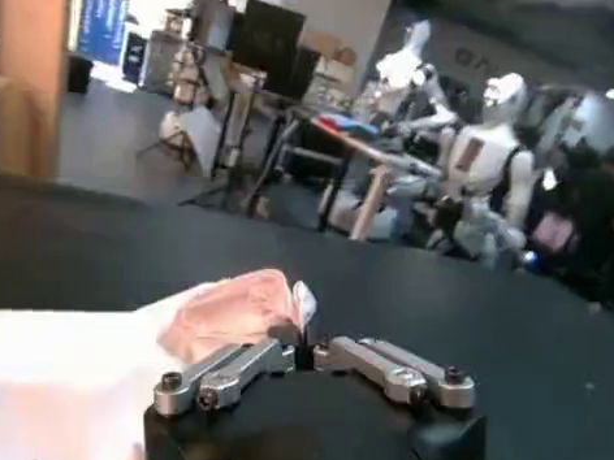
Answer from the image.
Operator: Checking: how far is the spot at (298,109) from my camera right now?
Robot: Close to 2.36 m.
Operator: Which is closest to the camera between the spot at (76,134) and the spot at (340,169)?
Robot: That's the spot at (340,169).
Operator: The spot at (413,272) from the spot at (298,109), distance?
Robot: Around 1.83 m.
Operator: If you measured from the camera, would the spot at (288,185) or the spot at (219,225) be closer?
Robot: Should be the spot at (219,225).
Operator: Is the spot at (413,272) nearer than 1.5 m to the camera or not?
Robot: Yes
Operator: Tell me the distance from the viewpoint to the spot at (147,273).
Robot: 0.44 m.
